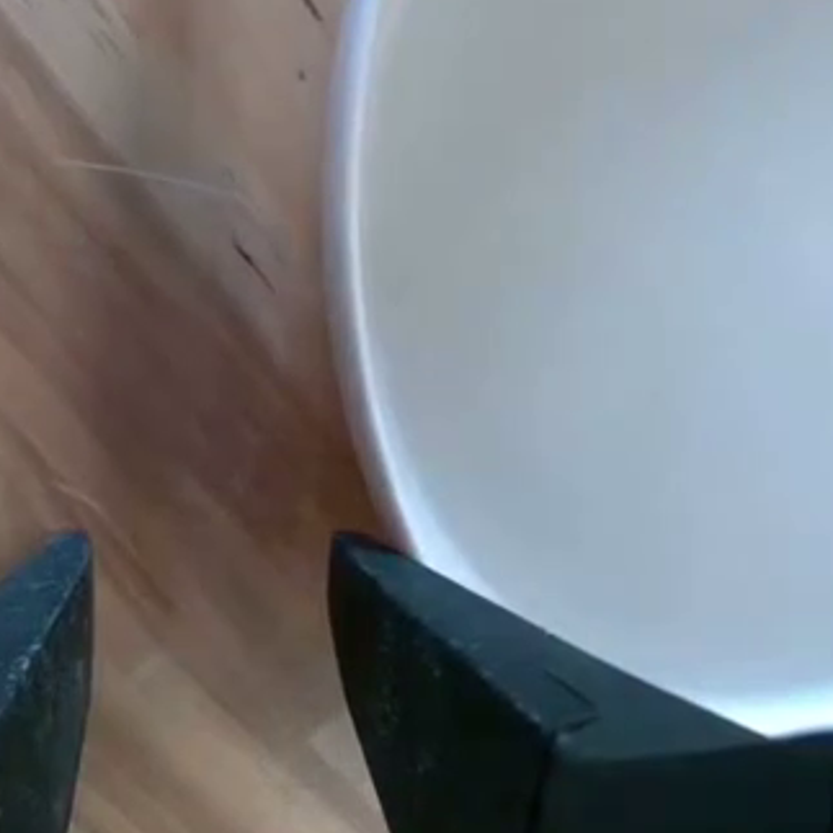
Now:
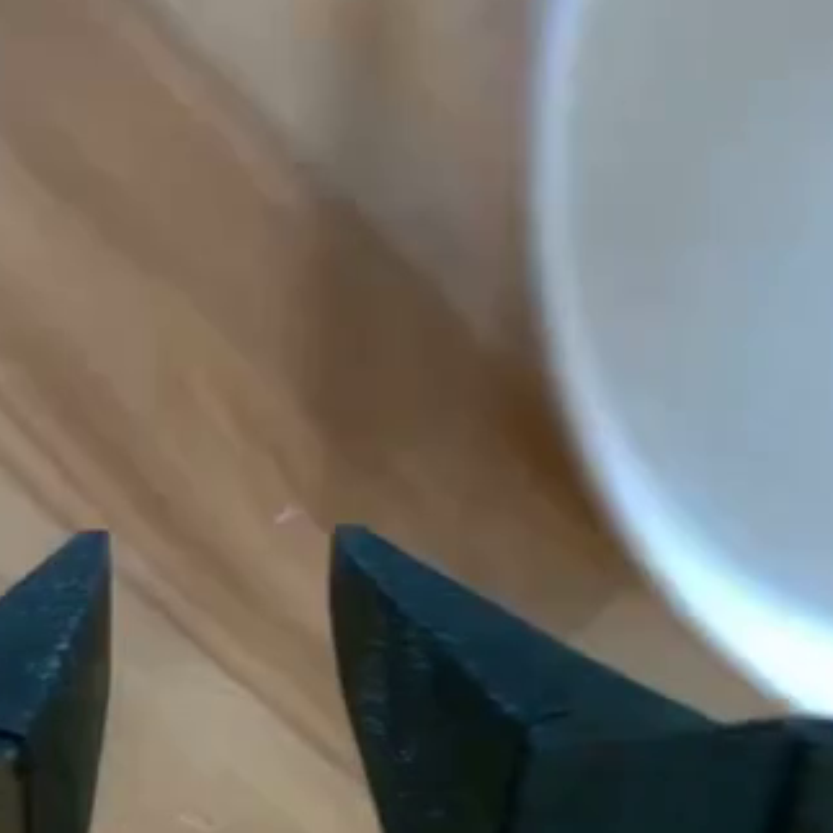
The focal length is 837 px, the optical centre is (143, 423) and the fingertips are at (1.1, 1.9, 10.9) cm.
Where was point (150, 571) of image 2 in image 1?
out of view
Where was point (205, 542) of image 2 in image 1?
out of view
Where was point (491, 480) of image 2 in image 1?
[281, 513]
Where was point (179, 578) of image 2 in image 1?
out of view
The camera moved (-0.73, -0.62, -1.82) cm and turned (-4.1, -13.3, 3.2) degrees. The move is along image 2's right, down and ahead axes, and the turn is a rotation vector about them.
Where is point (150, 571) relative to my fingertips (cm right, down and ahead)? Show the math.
Same point in image 1: out of view, so can't triangulate
Depth ~ 13.3 cm
Right of the camera = (x - centre x) * depth / focal length = (150 - 143) * 13.3 / 837 = 0.1 cm
Down from the camera = (y - centre y) * depth / focal length = (571 - 423) * 13.3 / 837 = 2.4 cm
From the fingertips = (right, down, depth) - fingertips = (0.1, 2.4, 13.3) - (1.1, 1.9, 10.9) = (-1.0, 0.5, 2.4) cm
Would closing now pinch that exact spot? no
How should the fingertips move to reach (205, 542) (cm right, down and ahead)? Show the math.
Same point in image 1: out of view, so can't triangulate
Depth ~ 13.3 cm
Right of the camera = (x - centre x) * depth / focal length = (205 - 143) * 13.3 / 837 = 1.0 cm
Down from the camera = (y - centre y) * depth / focal length = (542 - 423) * 13.3 / 837 = 1.9 cm
From the fingertips = (right, down, depth) - fingertips = (1.0, 1.9, 13.3) - (1.1, 1.9, 10.9) = (-0.1, 0.0, 2.4) cm
Would closing now pinch that exact spot? no
